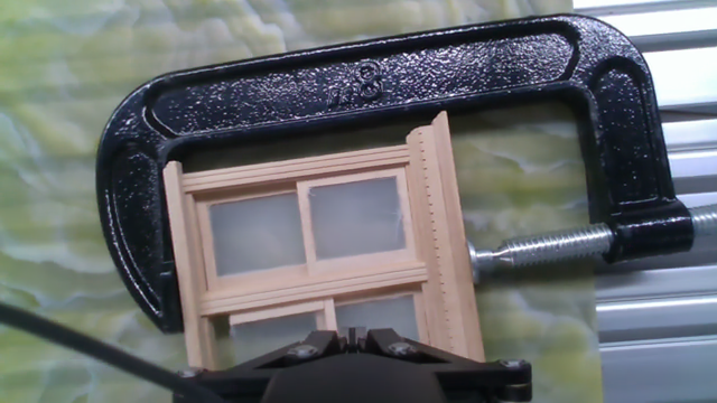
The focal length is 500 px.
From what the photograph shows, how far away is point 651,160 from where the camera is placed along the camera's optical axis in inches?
10.09

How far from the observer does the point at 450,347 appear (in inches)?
10.04

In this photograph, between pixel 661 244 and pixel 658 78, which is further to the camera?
pixel 658 78

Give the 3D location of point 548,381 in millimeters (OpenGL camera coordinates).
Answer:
(99, -98, -271)

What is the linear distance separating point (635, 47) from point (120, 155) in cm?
27.5

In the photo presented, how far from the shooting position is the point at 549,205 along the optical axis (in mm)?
276

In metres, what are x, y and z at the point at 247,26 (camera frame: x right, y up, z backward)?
(-0.065, 0.097, -0.288)

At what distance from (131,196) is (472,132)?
0.185 metres

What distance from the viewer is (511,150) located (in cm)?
27.8

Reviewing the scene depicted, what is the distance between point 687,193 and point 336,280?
0.636 feet

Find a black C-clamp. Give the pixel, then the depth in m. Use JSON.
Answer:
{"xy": [359, 77], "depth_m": 0.270}

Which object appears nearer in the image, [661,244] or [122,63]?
[661,244]

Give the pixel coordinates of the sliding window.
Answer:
[319, 252]

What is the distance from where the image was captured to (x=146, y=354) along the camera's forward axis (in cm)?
27.9

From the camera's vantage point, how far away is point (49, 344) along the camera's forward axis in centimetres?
28.2

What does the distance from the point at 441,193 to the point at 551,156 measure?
70 mm

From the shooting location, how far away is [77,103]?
0.289 m

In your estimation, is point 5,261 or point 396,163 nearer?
point 396,163

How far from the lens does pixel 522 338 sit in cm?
27.3
